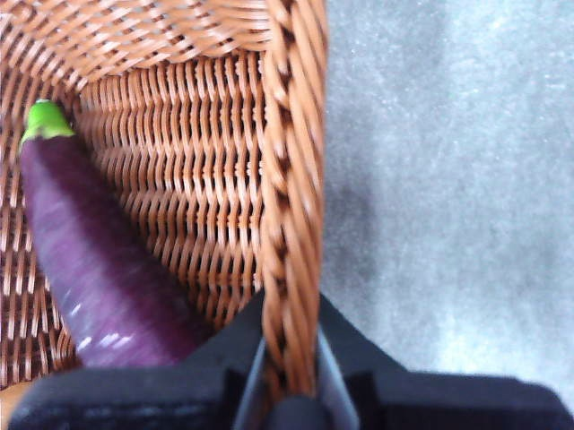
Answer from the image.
the surface at (233, 224) camera range - 17 centimetres
camera range to the surface at (108, 189) - 18 centimetres
the surface at (428, 74) distance from lens - 15 centimetres
